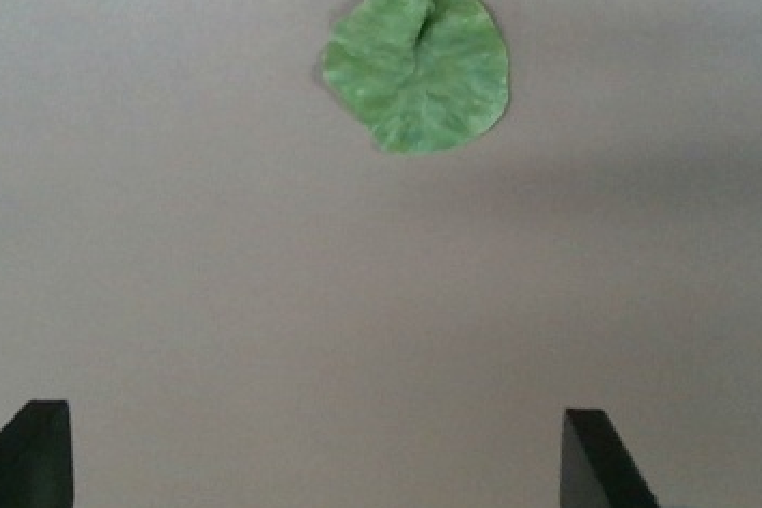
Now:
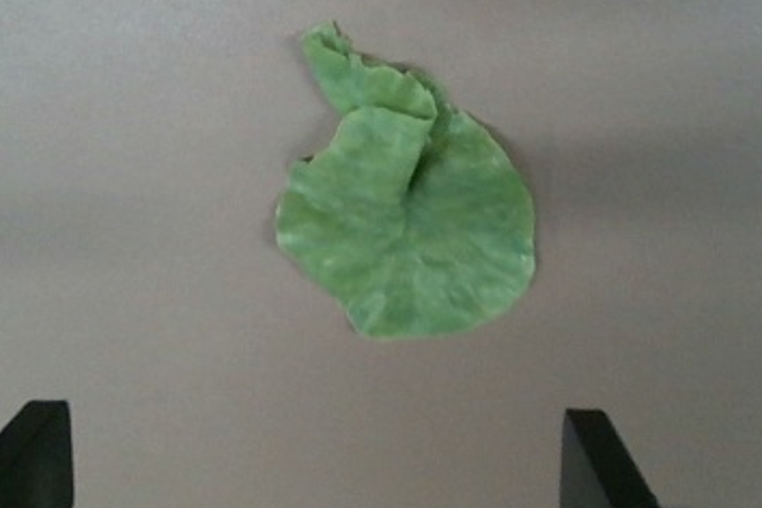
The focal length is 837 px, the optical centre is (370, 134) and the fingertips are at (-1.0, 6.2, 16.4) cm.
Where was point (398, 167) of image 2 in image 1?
[411, 20]
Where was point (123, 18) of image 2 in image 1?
out of view
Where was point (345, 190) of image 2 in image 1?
[372, 39]
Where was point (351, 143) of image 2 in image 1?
[378, 2]
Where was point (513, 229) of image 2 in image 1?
[492, 71]
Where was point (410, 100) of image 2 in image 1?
out of view
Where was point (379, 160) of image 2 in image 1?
[398, 15]
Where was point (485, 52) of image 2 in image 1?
out of view
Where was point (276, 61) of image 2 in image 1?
out of view
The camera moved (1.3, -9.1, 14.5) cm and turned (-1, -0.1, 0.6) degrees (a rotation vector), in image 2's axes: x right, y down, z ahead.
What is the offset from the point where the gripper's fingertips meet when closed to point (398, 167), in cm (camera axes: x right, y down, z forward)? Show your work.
Same point in image 1: (411, 20)
Lens distortion: small
Without the rotation = (411, 20) rotated by (1, 0.1, -0.6) degrees = (411, 5)
Shift in y = 5 - 167 = -162 px
Pixels from centre = 5 - 134 = -129 px
Depth = (focal length * move down - pixels from centre * move ahead) / shift = (837 * (-9.1) - (-129) * 14.5) / (-162) = (-7616.7 - (-1870.5)) / (-162) = -5746.2 / (-162) = 35.5 cm
Right of the camera = (x - centre x) * depth / focal length = (398 - 370) * 35.5 / 837 = 1.2 cm
Down from the camera = (y - centre y) * depth / focal length = (167 - 134) * 35.5 / 837 = 1.4 cm
Offset = (right, down, depth) - fingertips = (1.2, 1.4, 35.5) - (-1.0, 6.2, 16.4) = (2.2, -4.8, 19.1) cm
Between the fingers? no
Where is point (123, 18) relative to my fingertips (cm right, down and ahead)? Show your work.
Same point in image 1: out of view, so can't triangulate
Depth by eye ~ 36.1 cm
Right of the camera = (x - centre x) * depth / focal length = (123 - 370) * 36.1 / 837 = -10.7 cm
Down from the camera = (y - centre y) * depth / focal length = (18 - 134) * 36.1 / 837 = -5.0 cm
Offset = (right, down, depth) - fingertips = (-10.7, -5.0, 36.1) - (-1.0, 6.2, 16.4) = (-9.7, -11.2, 19.7) cm
Between the fingers? no
